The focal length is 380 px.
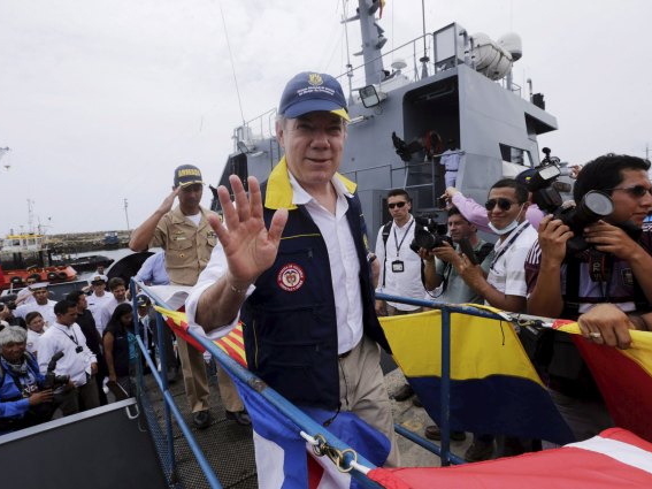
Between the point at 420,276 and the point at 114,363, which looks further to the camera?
the point at 114,363

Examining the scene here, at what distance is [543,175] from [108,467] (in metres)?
4.78

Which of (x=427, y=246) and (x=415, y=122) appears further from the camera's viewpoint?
(x=415, y=122)

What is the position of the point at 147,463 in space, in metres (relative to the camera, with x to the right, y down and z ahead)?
(-1.94, 2.38, 4.15)

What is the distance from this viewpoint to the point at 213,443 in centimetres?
305

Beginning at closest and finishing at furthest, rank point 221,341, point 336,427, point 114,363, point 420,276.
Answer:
1. point 336,427
2. point 221,341
3. point 420,276
4. point 114,363

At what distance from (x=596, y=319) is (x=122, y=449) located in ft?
15.0

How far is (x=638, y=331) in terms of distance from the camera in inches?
45.2

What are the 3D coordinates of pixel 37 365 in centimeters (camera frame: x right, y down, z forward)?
(-325, 136, 428)

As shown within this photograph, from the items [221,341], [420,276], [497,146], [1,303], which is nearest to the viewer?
[221,341]

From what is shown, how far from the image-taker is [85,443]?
3.87 meters

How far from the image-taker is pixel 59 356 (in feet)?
13.5

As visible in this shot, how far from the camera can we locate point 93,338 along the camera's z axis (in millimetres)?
5493

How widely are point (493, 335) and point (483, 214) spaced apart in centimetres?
139

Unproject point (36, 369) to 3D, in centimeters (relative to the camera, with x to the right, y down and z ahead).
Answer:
(-318, 138, 417)

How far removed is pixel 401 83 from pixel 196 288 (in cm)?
868

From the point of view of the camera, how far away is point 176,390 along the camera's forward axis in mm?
4169

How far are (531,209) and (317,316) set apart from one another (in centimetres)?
204

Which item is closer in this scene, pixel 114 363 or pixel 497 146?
pixel 114 363

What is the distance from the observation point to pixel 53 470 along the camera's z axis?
3733 millimetres

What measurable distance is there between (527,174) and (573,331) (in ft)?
8.39

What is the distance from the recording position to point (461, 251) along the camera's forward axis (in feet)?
8.13

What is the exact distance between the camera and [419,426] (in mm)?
3207
